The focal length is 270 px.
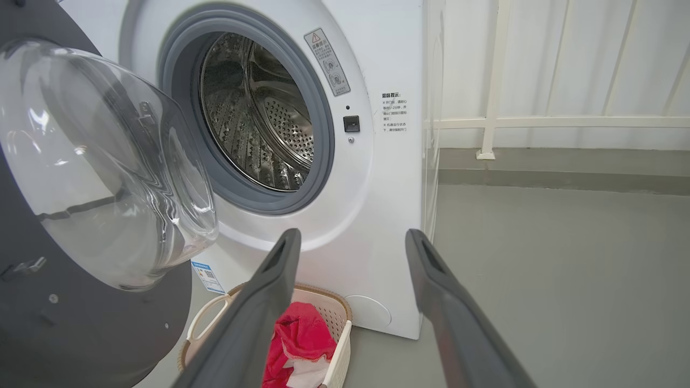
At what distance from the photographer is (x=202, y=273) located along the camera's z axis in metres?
0.721

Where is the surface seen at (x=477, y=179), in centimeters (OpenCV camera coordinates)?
(56.8, -16.0, 112.5)

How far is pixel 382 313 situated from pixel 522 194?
2.823ft

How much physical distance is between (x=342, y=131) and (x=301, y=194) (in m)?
0.138

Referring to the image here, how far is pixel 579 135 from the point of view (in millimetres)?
1097

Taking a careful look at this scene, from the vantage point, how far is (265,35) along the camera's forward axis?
34.5 cm

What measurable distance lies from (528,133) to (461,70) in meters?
0.422

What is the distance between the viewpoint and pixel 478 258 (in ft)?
2.547

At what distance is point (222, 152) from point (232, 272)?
0.956ft

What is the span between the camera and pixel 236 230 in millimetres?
580

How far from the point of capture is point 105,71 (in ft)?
0.851

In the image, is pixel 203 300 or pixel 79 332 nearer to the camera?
pixel 79 332

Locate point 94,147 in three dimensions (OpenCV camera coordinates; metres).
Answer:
(-0.222, -0.062, 0.225)

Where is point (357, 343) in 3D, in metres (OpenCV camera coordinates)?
(0.027, 0.284, 0.590)

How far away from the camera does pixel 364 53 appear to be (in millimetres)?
303

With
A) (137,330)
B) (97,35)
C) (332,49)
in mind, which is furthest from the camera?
(97,35)

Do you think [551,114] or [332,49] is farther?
[551,114]

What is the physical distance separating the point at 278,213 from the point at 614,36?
1297 millimetres

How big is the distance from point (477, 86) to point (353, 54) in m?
1.019

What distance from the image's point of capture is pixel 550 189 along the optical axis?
1.036 metres

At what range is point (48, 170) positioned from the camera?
7.47 inches

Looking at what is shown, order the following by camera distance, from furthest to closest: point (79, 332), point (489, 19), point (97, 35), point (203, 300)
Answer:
point (489, 19) → point (203, 300) → point (97, 35) → point (79, 332)

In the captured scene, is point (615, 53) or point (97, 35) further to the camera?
point (615, 53)
